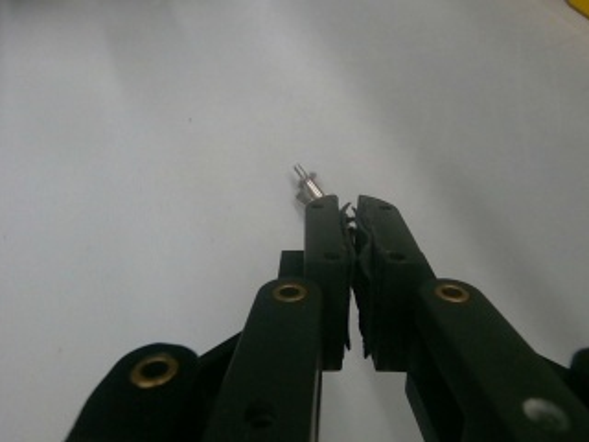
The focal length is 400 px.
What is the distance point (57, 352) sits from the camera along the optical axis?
13.7cm

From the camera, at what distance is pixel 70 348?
0.138 meters

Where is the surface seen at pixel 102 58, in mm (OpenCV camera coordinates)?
(-99, -84, 210)

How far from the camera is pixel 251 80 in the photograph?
0.647 ft

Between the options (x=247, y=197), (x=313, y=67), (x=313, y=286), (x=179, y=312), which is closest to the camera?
(x=313, y=286)

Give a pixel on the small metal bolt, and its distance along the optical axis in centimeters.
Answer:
[306, 185], 16.3 centimeters

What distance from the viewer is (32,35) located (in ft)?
0.728

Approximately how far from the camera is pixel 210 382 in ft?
0.209

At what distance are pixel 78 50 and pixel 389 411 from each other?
225 mm

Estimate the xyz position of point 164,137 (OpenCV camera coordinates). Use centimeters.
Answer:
(-5.8, -3.7, 18.2)

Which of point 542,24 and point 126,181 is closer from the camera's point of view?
point 126,181

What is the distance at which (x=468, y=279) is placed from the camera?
0.462ft

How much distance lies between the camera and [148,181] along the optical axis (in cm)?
17.0

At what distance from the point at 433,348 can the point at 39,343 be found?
0.439ft

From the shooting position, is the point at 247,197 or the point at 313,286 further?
the point at 247,197

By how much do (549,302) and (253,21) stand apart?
0.197 meters

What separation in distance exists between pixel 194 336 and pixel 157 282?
0.025 meters

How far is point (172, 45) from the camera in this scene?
0.213m
